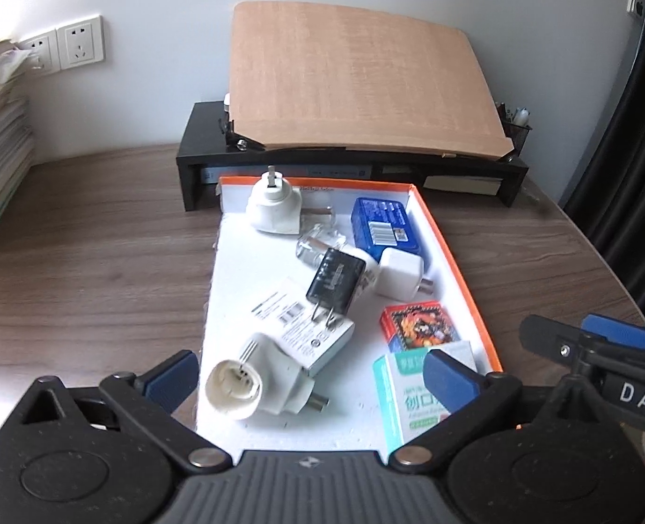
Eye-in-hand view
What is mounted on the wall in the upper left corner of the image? White electrical sockets
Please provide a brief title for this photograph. Assorted small items on a desk
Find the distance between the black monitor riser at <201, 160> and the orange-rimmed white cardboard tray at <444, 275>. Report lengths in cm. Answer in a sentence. The distance of the black monitor riser at <201, 160> from the orange-rimmed white cardboard tray at <444, 275> is about 28.2 cm.
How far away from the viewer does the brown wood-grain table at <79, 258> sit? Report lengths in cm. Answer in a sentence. The distance from the camera to the brown wood-grain table at <79, 258> is 32.6 cm.
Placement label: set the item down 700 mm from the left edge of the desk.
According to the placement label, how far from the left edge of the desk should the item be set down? The item should be set down 700 mm from the left edge of the desk.
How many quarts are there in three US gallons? 12 quarts
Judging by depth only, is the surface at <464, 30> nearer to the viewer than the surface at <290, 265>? No
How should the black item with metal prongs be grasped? It should be gripped by the sides of its plastic body, keeping clear of the metal prongs.
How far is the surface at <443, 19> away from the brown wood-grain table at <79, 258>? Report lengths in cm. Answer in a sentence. distance from the surface at <443, 19> to the brown wood-grain table at <79, 258> is roughly 65.0 cm
